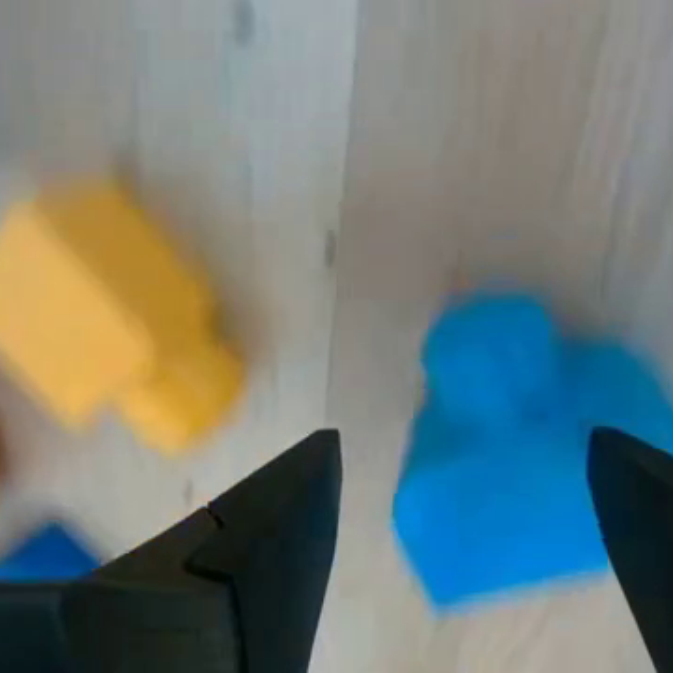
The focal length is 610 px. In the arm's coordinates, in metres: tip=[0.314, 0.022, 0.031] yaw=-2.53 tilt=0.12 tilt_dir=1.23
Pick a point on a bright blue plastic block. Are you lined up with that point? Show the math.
Bright blue plastic block: pixel (520, 449)
Where the gripper would land: (459, 447)
Offset right in the picture ≈ 0.011 m
Offset up in the picture ≈ 0.001 m
Picture right, in the arm's axes = (cos(yaw), sin(yaw)) = (cos(-2.53), sin(-2.53)) = (-0.819, -0.574)
Picture up, in the arm's axes = (-sin(yaw), cos(yaw)) = (0.574, -0.819)
Move = offset right × picture right + offset up × picture up = 0.011 × (-0.819, -0.574) + 0.001 × (0.574, -0.819) = (-0.008, -0.007) m
New position = tip + move = (0.314, 0.022) + (-0.008, -0.007) = (0.306, 0.015) m
Distance to move = √((-0.008)² + (-0.007)²) = 0.011 m
Lined up (within 0.02 m)? 0.011 < 0.02, so yes
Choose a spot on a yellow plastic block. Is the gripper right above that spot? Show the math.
Yellow plastic block: pixel (98, 320)
Where the gripper would land: (459, 447)
Offset right in the picture ≈ -0.076 m
Offset up in the picture ≈ 0.015 m
Picture right, in the arm's axes = (cos(yaw), sin(yaw)) = (cos(-2.53), sin(-2.53)) = (-0.819, -0.574)
Picture up, in the arm's axes = (-sin(yaw), cos(yaw)) = (0.574, -0.819)
Move = offset right × picture right + offset up × picture up = -0.076 × (-0.819, -0.574) + 0.015 × (0.574, -0.819) = (0.071, 0.031) m
New position = tip + move = (0.314, 0.022) + (0.071, 0.031) = (0.385, 0.053) m
Distance to move = √(0.071² + 0.031²) = 0.077 m
Lined up (within 0.02 m)? 0.077 ≥ 0.02, so no
